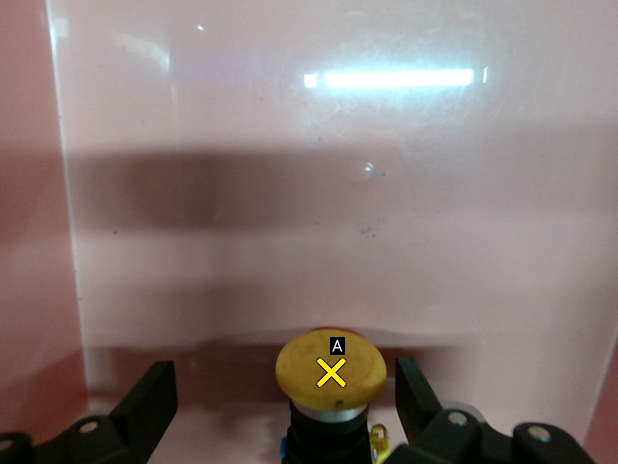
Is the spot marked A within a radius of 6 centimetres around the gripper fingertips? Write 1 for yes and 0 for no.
1
